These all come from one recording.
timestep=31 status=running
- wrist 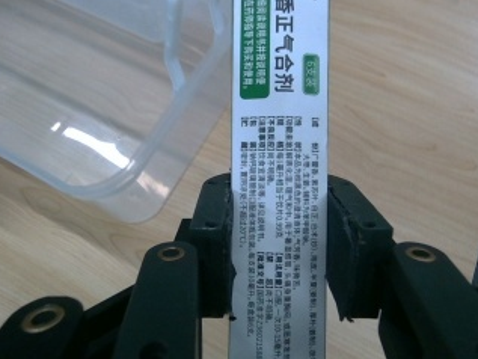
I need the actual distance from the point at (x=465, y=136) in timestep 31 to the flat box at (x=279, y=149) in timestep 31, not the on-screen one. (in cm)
32.2 centimeters.

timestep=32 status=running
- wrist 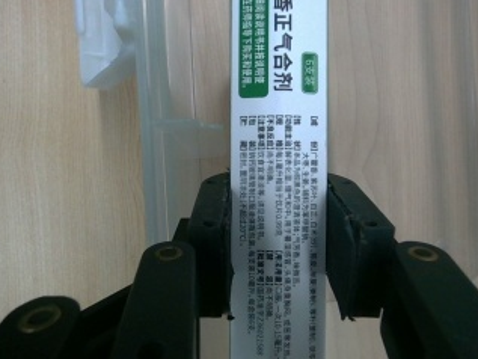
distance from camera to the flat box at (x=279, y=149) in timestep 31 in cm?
9.3 centimeters.

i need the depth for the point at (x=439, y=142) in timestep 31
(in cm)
32.4 centimeters.

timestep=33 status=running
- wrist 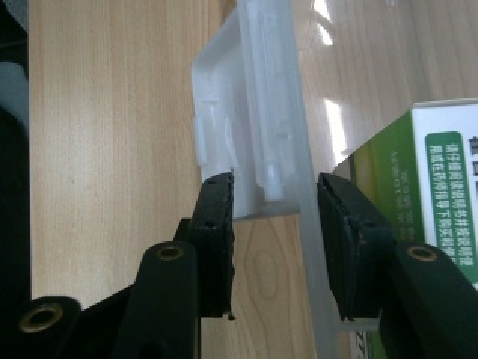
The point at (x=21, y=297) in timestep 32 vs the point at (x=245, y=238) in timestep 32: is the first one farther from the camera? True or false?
True.

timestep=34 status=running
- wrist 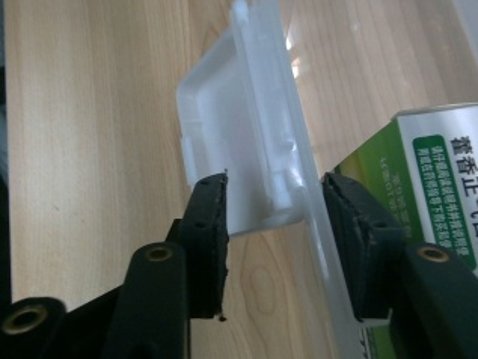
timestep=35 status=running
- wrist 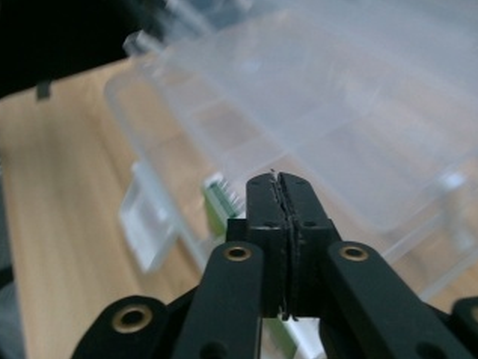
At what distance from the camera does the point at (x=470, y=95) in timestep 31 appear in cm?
34.4 centimeters.

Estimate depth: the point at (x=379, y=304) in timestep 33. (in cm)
7.2 centimeters.

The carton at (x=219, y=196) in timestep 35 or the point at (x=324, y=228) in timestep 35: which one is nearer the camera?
The point at (x=324, y=228) in timestep 35.

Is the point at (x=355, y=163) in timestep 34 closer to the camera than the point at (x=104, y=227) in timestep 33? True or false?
True.

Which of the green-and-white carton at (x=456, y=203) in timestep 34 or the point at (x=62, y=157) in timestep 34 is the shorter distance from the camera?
The green-and-white carton at (x=456, y=203) in timestep 34.

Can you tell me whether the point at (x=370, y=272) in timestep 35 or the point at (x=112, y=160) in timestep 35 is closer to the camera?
The point at (x=370, y=272) in timestep 35.

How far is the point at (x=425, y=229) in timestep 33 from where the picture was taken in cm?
7.7 centimeters.

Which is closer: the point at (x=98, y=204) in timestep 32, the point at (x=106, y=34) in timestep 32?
The point at (x=106, y=34) in timestep 32.

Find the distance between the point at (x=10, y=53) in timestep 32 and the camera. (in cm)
19.3 centimeters.

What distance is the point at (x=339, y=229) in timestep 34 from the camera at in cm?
8.2 centimeters.

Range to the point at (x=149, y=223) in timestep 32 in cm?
19.3 centimeters.

